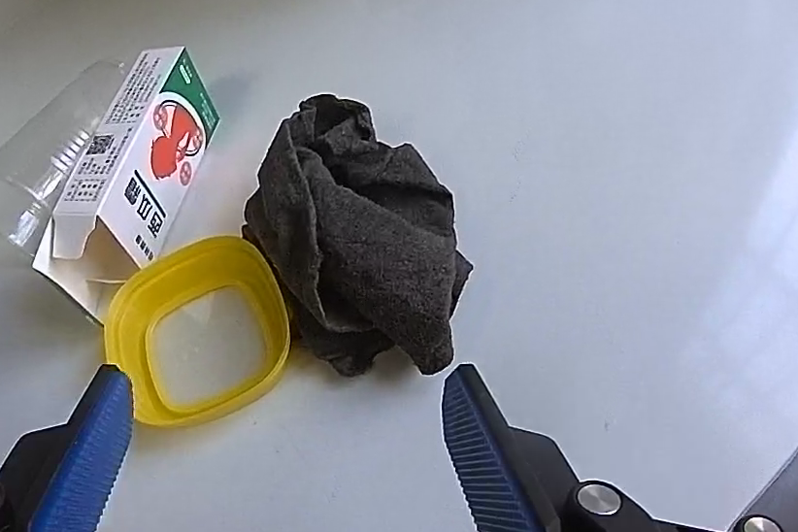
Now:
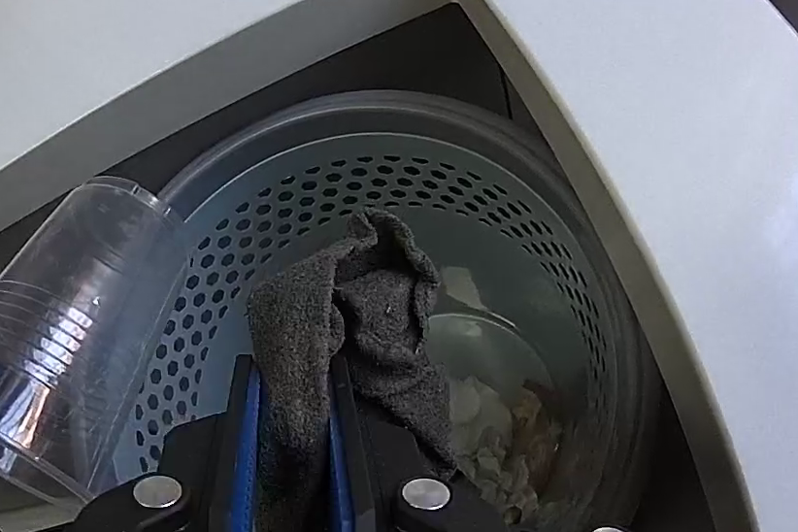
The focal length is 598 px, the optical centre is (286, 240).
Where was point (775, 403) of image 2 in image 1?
out of view
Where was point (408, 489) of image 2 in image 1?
on the gripper
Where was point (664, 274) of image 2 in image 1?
out of view
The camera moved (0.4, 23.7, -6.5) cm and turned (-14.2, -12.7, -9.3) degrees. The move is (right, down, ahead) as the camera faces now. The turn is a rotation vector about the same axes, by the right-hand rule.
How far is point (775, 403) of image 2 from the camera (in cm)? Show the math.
In image 1: out of view, so can't triangulate
Depth by eye ~ 10.4 cm
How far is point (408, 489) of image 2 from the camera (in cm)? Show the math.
In image 1: it moves with the camera, so can't triangulate
Depth by eye ~ 7.7 cm
